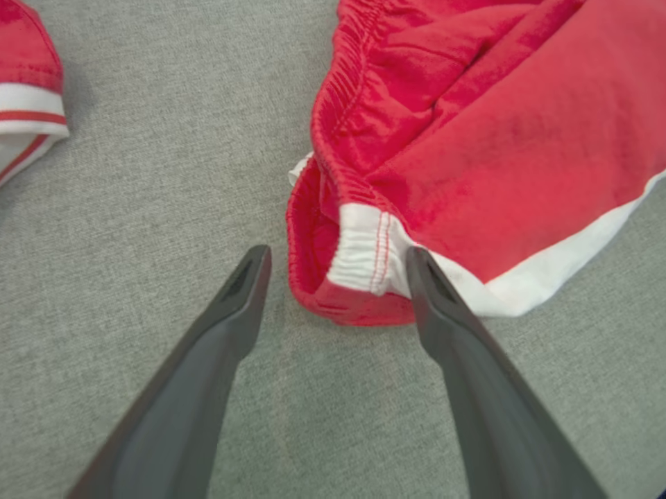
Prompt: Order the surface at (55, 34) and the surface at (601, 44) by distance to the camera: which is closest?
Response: the surface at (601, 44)

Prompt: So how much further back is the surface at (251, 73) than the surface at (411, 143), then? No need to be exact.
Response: 3cm

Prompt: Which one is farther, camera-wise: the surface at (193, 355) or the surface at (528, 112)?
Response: the surface at (528, 112)

